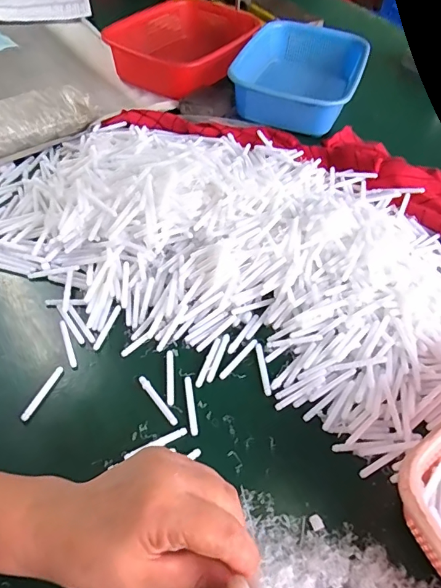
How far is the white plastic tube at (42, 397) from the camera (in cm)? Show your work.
Edges: (62, 367), (22, 422)
Real size ≈ 6.5 cm
Apparent size = √((62 − 22)² + (422 − 367)²) = 68 px
Focal length ≈ 440 px
Depth = focal length × real size / apparent size = 440 × 6.5 / 68 = 42.1 cm
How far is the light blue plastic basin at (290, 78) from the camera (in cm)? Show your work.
Edges: (231, 62), (355, 92)
Real size ≈ 23.5 cm
Apparent size = √((355 − 231)² + (92 − 62)²) = 128 px
Depth = focal length × real size / apparent size = 440 × 23.5 / 128 = 80.8 cm
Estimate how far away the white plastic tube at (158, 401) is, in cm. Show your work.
Edges: (139, 376), (176, 425)
Real size ≈ 5.9 cm
Apparent size = √((176 − 139)² + (425 − 376)²) = 61 px
Depth = focal length × real size / apparent size = 440 × 5.9 / 61 = 42.6 cm
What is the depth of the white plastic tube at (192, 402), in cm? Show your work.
Edges: (187, 376), (194, 436)
Real size ≈ 5.9 cm
Apparent size = √((194 − 187)² + (436 − 376)²) = 60 px
Depth = focal length × real size / apparent size = 440 × 5.9 / 60 = 43.3 cm
